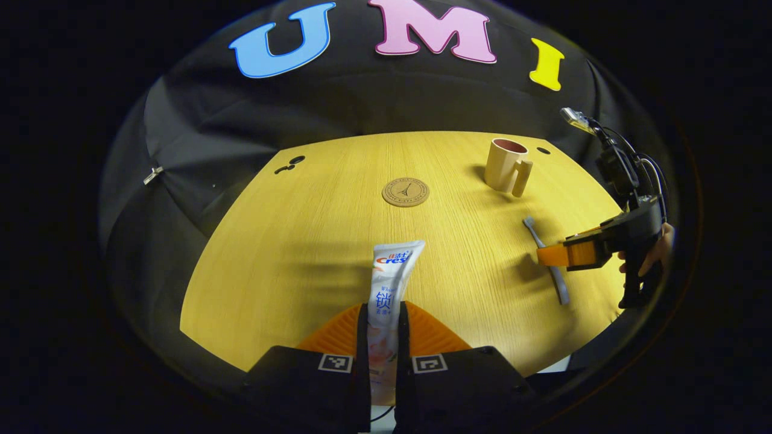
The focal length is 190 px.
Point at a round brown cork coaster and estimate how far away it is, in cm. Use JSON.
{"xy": [405, 191], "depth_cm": 36.5}
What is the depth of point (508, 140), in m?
0.301
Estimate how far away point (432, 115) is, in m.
0.523
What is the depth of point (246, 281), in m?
0.240
